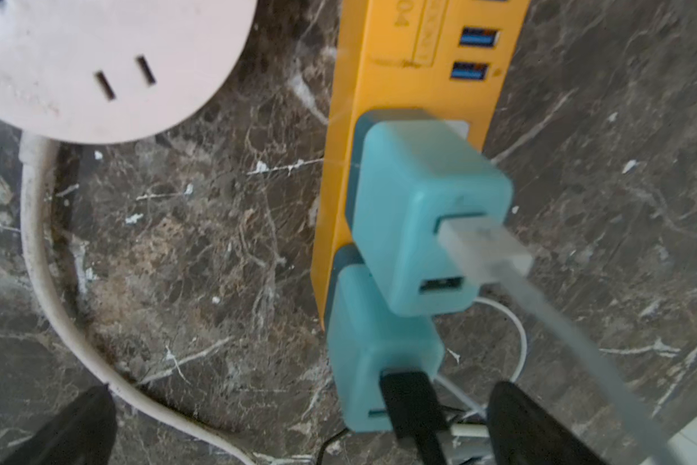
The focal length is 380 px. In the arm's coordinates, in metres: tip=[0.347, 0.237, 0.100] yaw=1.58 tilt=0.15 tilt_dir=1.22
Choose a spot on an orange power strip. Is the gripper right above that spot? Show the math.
Orange power strip: at (404, 28)
Where the gripper would land: (270, 206)
Gap right in the picture ≈ 0.040 m
Gap up in the picture ≈ 0.074 m
Picture right, in the arm's axes = (cos(yaw), sin(yaw)) = (cos(1.58), sin(1.58)) = (-0.009, 1.000)
Picture up, in the arm's axes = (-sin(yaw), cos(yaw)) = (-1.000, -0.009)
Move = gap right × picture right + gap up × picture up = 0.040 × (-0.009, 1.000) + 0.074 × (-1.000, -0.009) = (-0.074, 0.039) m
Target = tip + move = (0.347, 0.237) + (-0.074, 0.039) = (0.273, 0.276) m
Distance to move = √((-0.074)² + 0.039²) = 0.084 m
Lined up (within 0.02 m)? 0.084 ≥ 0.02, so no
